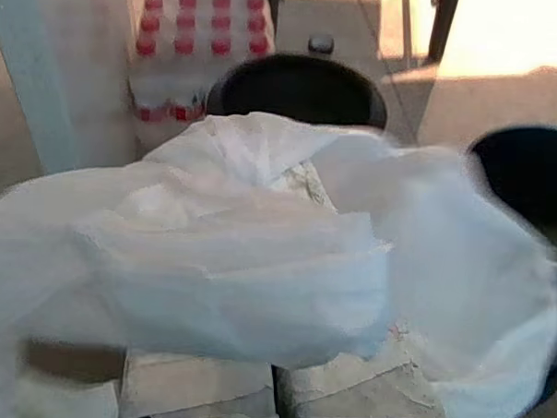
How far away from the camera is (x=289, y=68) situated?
765 millimetres

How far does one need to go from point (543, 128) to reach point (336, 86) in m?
0.238

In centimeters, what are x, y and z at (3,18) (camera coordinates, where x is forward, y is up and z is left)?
(44.7, 15.4, 22.3)

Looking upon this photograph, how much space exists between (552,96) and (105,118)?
901mm

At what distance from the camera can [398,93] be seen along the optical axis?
121.5 cm

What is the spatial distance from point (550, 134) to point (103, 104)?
20.84 inches

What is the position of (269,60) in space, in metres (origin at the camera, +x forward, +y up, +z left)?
(0.761, 0.191, 0.015)

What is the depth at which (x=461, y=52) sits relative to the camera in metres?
1.317

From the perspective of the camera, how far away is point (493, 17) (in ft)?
4.619

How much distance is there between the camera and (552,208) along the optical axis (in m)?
0.765

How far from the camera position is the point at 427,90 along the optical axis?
1.228 m

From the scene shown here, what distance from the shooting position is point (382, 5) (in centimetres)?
142.9

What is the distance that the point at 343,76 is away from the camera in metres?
0.748

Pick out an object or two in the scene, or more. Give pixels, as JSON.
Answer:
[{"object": "trash bag", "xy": [238, 271]}]

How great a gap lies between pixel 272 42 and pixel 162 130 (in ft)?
0.808

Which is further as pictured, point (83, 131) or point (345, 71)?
point (345, 71)
